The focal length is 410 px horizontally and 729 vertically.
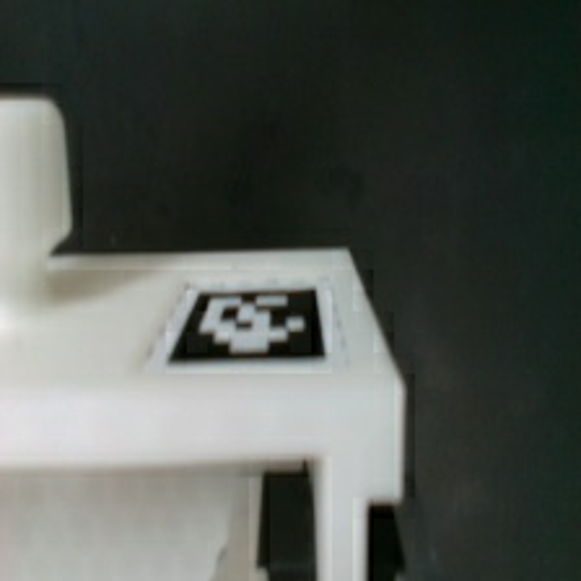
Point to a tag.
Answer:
(252, 325)

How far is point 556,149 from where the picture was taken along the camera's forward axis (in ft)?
0.403

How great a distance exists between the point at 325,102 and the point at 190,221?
46 millimetres

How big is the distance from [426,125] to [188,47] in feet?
0.233

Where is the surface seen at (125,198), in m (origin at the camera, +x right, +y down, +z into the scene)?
(-0.052, -0.015, 0.126)

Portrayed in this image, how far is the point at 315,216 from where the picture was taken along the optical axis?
0.127 metres

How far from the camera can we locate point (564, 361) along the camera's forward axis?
0.135m

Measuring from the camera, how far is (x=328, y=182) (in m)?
0.125

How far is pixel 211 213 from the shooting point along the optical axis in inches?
4.99

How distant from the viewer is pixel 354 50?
11.8cm

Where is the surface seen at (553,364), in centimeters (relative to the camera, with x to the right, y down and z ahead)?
(8.5, 1.5, 13.5)

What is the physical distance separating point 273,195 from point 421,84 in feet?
0.155

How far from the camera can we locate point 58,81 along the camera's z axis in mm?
120

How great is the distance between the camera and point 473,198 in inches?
4.94

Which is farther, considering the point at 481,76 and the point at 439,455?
the point at 439,455

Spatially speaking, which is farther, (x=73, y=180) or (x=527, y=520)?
(x=527, y=520)

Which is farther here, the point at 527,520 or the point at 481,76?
the point at 527,520

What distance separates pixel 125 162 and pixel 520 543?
0.500ft
